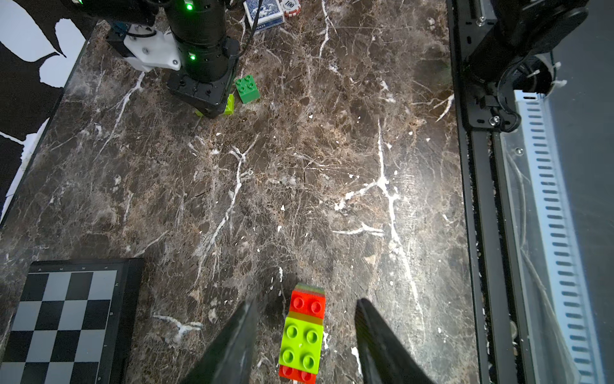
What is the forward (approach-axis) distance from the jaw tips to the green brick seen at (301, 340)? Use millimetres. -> 39mm.
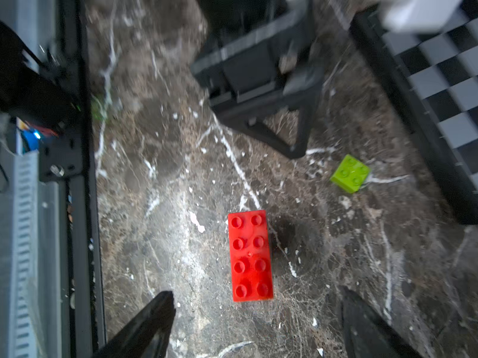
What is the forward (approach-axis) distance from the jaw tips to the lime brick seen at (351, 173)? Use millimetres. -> 158mm.
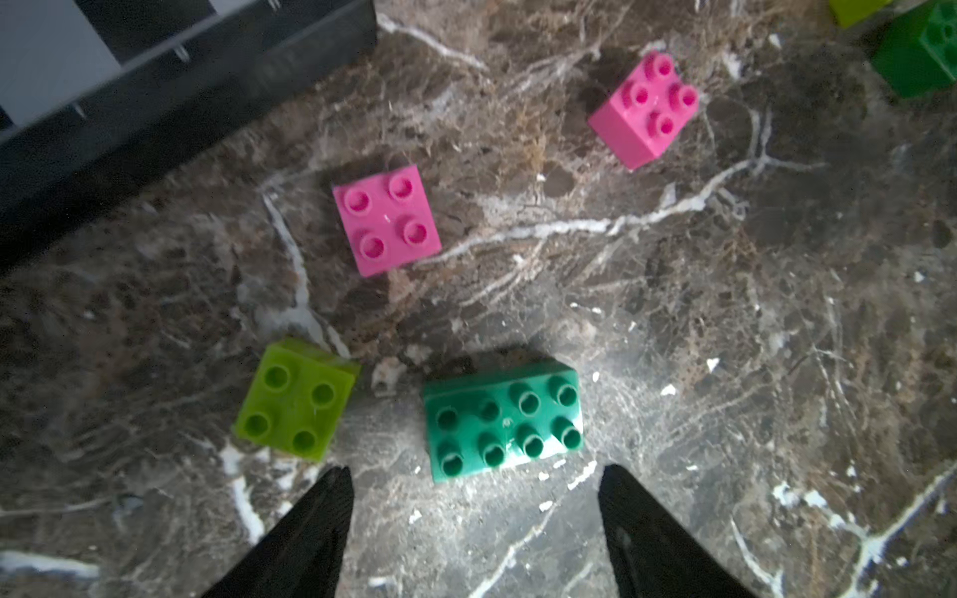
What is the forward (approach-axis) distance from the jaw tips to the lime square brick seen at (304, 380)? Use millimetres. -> 31mm.
